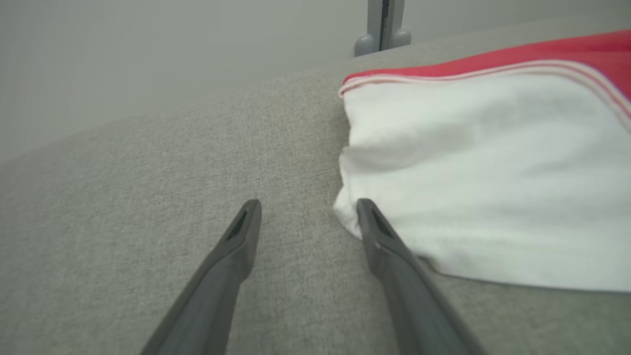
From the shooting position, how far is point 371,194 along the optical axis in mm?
106

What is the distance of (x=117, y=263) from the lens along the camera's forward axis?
10.9cm

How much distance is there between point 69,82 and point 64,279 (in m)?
0.510

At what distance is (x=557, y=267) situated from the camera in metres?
0.079

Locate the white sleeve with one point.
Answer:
(483, 173)

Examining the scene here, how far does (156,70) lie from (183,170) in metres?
0.424

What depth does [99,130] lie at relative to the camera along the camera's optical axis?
200mm

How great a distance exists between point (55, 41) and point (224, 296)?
22.31 inches

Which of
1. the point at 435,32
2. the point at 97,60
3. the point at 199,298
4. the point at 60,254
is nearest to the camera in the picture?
the point at 199,298

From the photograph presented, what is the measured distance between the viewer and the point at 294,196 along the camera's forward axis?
0.383ft

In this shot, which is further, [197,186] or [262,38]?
[262,38]

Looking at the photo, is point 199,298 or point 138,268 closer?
point 199,298

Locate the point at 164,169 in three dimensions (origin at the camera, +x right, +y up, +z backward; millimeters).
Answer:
(-94, 11, -147)

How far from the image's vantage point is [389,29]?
0.472 metres

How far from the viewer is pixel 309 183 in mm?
120

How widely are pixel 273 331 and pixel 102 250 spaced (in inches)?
3.89

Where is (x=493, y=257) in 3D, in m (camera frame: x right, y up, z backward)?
(0.063, -0.025, -0.084)

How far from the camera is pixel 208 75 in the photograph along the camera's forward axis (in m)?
0.467
